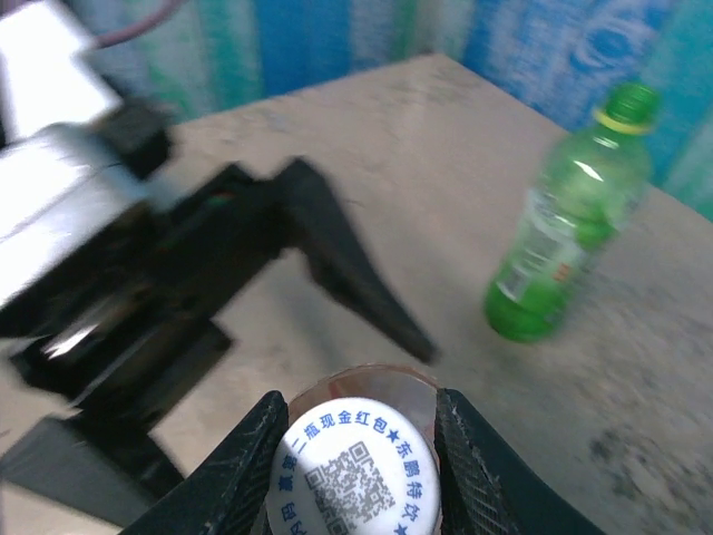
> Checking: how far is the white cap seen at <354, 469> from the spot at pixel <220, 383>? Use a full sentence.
The real-world distance between the white cap seen at <354, 469> and the spot at pixel <220, 383> is approximately 30.7 cm.
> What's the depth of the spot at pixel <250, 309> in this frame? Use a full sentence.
The spot at pixel <250, 309> lies at roughly 40.1 cm from the camera.
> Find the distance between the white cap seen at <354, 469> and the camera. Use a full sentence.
The distance from the camera to the white cap seen at <354, 469> comes out to 7.4 cm.
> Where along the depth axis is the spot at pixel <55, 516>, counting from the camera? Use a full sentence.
The camera is separated from the spot at pixel <55, 516> by 29.0 cm.
